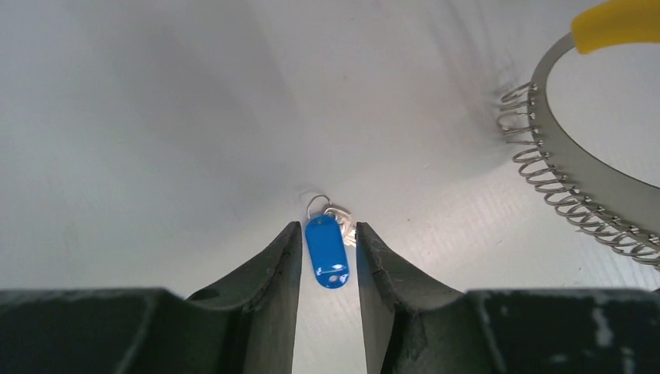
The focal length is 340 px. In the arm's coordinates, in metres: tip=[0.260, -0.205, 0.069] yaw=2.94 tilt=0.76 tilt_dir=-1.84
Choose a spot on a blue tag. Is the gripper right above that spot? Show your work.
Blue tag: pixel (324, 241)
Where the gripper would land: (322, 205)
Error right in the image ≈ 0.000 m
Error up in the image ≈ -0.020 m
Image right, in the arm's axes = (cos(yaw), sin(yaw)) = (cos(2.94), sin(2.94)) = (-0.980, 0.200)
Image up, in the arm's axes = (-sin(yaw), cos(yaw)) = (-0.200, -0.980)
Move = error right · image right + error up · image up = 0.000 · (-0.980, 0.200) + (-0.020) · (-0.200, -0.980) = (0.004, 0.020) m
Goal = tip + move = (0.260, -0.205) + (0.004, 0.020) = (0.264, -0.185) m
Distance to move = √(0.004² + 0.020²) = 0.02040 m
Lined up (within 0.02 m)? 0.02040 ≥ 0.02, so no
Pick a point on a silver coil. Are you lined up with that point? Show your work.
Silver coil: pixel (603, 226)
Where the gripper would land: (322, 205)
Error right in the image ≈ 0.185 m
Error up in the image ≈ -0.016 m
Image right, in the arm's axes = (cos(yaw), sin(yaw)) = (cos(2.94), sin(2.94)) = (-0.980, 0.200)
Image up, in the arm's axes = (-sin(yaw), cos(yaw)) = (-0.200, -0.980)
Move = error right · image right + error up · image up = 0.185 · (-0.980, 0.200) + (-0.016) · (-0.200, -0.980) = (-0.178, 0.053) m
Goal = tip + move = (0.260, -0.205) + (-0.178, 0.053) = (0.082, -0.152) m
Distance to move = √((-0.178)² + 0.053²) = 0.186 m
Lined up (within 0.02 m)? 0.186 ≥ 0.02, so no
